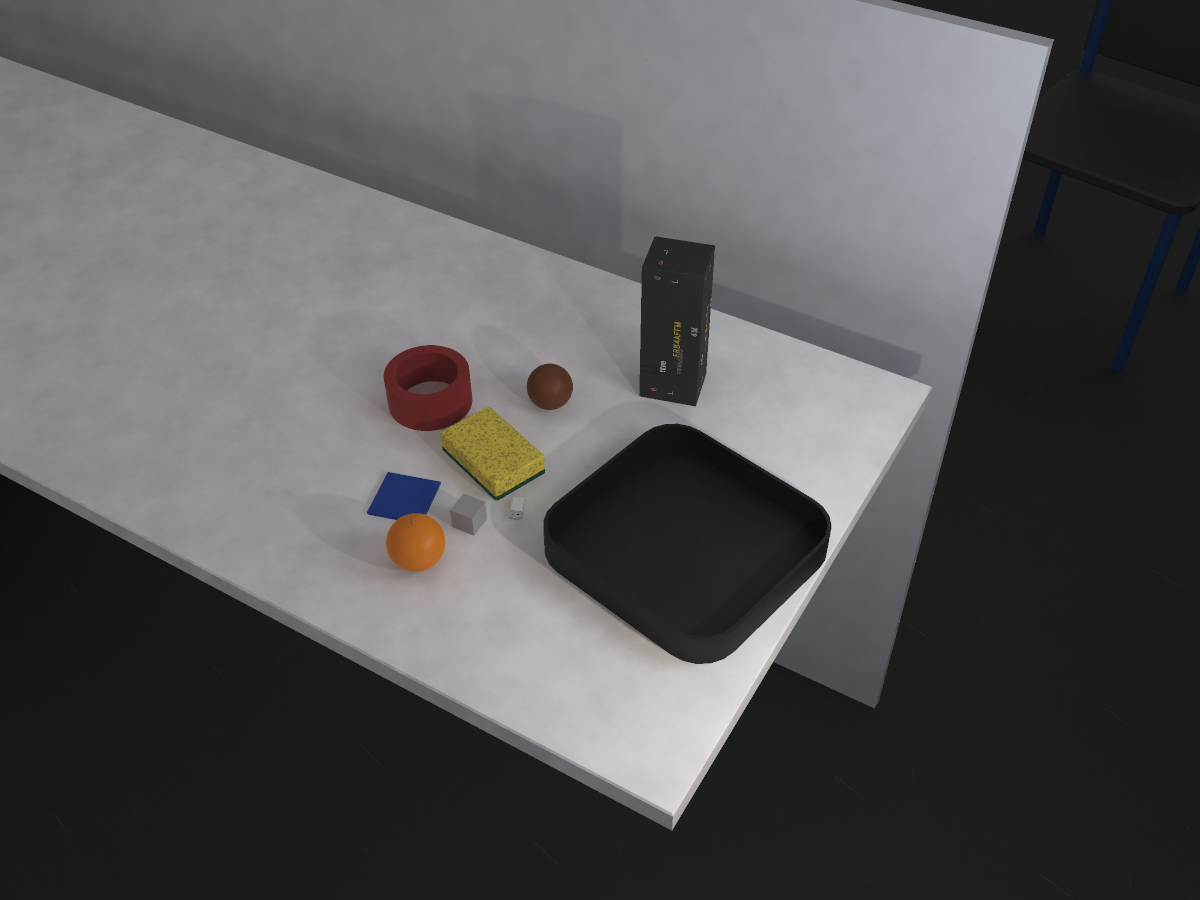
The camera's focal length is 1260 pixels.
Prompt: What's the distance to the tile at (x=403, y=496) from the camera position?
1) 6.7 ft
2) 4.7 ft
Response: 2

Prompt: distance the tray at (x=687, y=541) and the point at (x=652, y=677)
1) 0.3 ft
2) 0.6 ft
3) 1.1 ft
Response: 2

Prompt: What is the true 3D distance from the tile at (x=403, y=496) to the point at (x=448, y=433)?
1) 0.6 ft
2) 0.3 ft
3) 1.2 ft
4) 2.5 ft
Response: 2

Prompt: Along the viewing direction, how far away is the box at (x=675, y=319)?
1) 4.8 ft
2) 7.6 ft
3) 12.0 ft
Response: 1

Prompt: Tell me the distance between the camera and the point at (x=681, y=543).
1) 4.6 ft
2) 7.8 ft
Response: 1

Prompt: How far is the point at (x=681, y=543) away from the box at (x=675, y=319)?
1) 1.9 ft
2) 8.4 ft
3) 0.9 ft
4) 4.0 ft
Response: 3

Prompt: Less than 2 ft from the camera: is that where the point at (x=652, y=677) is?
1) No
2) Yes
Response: 1

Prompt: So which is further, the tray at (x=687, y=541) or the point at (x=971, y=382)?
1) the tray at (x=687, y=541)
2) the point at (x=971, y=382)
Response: 2

